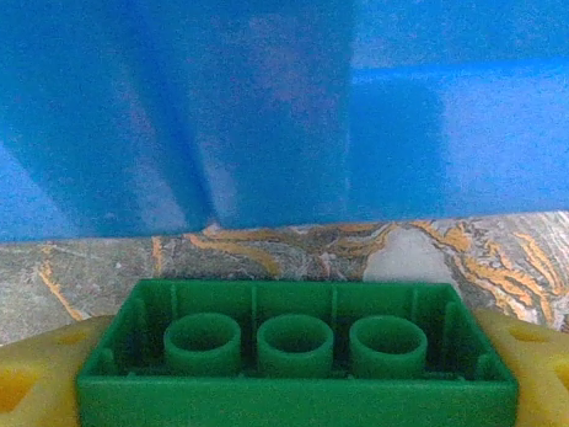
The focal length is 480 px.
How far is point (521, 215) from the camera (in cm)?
10.3
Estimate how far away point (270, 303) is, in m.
0.09
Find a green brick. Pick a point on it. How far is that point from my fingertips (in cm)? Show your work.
Where the fingertips would meet: pixel (291, 344), depth: about 9.3 cm
Green brick: pixel (294, 340), depth: about 8.5 cm
Forward = object depth - fingertip depth = 8.5 - 9.3 = -0.8 cm
Right of the fingertips: about 0.0 cm
Down from the fingertips: about -0.4 cm
Straight-line distance = sqrt(forward^2 + right^2 + down^2) = sqrt((-0.8)^2 + 0.0^2 + (-0.4)^2) = 0.9 cm
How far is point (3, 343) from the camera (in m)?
0.10
